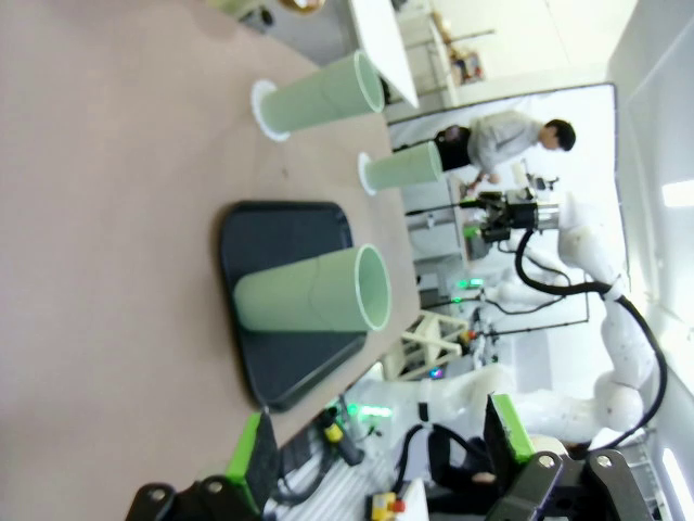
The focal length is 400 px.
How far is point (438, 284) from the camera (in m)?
2.616
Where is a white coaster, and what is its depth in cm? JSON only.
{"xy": [264, 87], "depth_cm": 54.1}
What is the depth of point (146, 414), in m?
0.306
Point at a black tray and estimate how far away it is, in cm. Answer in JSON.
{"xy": [266, 236], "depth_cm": 50.7}
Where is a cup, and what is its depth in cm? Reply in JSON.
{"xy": [338, 290], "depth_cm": 36.3}
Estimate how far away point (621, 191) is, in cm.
368.4
